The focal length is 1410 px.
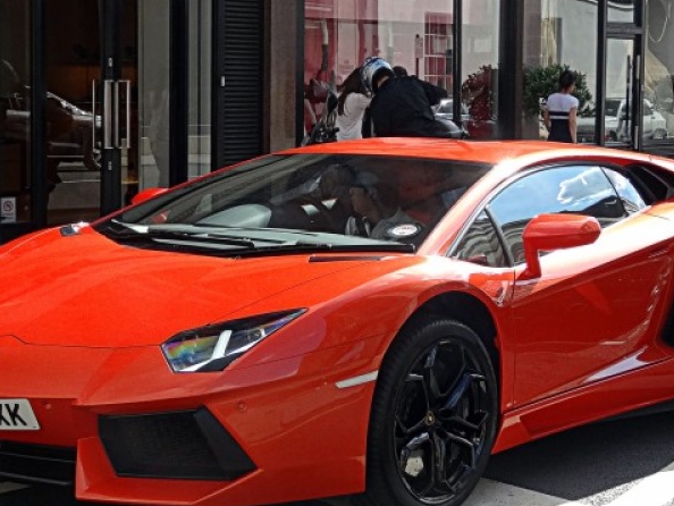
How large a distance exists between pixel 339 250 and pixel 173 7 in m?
9.73

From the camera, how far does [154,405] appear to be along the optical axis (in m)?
4.26

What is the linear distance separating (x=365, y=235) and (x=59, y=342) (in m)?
1.28

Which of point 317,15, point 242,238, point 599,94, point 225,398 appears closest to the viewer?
point 225,398

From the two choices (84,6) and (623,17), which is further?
(623,17)

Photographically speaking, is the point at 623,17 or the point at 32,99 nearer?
the point at 32,99

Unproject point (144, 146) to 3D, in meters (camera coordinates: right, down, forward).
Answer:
(-1.96, -1.08, 14.32)

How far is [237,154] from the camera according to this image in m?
15.0

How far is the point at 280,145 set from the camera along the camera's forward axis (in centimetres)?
1532

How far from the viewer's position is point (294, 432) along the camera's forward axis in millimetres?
4387

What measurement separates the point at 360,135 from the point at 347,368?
1136 centimetres

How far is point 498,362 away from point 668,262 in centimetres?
127

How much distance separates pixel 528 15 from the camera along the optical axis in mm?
18350

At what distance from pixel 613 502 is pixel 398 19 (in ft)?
40.0

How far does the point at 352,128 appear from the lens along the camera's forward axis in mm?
15758

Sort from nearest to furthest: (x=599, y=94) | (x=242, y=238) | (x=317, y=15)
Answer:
(x=242, y=238) → (x=317, y=15) → (x=599, y=94)

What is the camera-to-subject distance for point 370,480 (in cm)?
469

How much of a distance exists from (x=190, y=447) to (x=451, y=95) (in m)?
13.6

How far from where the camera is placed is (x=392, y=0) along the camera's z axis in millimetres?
16692

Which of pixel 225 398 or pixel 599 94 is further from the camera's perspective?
pixel 599 94

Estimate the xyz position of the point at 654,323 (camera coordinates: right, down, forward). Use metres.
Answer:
(1.34, 0.30, 5.99)

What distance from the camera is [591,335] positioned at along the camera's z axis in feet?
18.4

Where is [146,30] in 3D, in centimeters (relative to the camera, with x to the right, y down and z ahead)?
(-192, -225, 1412)
